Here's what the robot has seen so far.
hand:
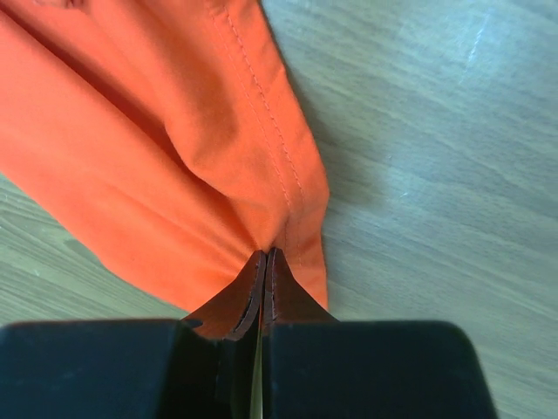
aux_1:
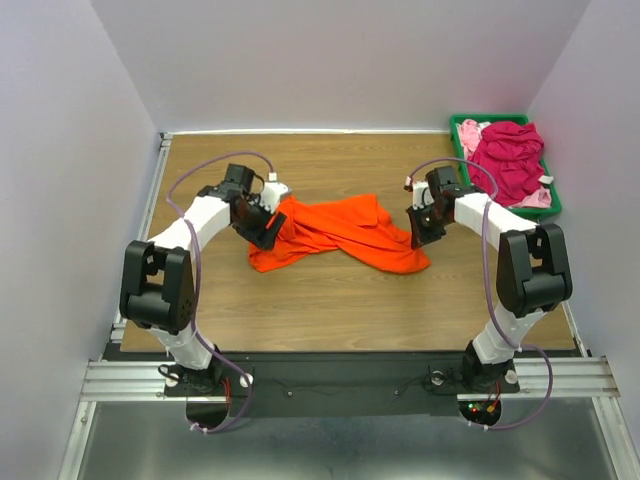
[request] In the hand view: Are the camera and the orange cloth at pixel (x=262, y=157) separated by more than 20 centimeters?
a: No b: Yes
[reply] a
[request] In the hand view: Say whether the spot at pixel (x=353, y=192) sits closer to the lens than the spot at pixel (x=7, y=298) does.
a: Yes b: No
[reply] a
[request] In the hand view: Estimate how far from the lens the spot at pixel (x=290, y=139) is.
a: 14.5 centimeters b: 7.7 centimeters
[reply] a
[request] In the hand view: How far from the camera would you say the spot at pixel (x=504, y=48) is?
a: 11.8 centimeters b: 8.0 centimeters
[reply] a
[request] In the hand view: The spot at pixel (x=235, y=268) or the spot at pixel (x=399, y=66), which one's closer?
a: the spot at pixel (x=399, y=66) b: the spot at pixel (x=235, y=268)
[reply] a
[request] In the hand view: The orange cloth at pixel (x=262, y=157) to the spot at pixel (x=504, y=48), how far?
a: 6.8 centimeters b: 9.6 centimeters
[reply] b
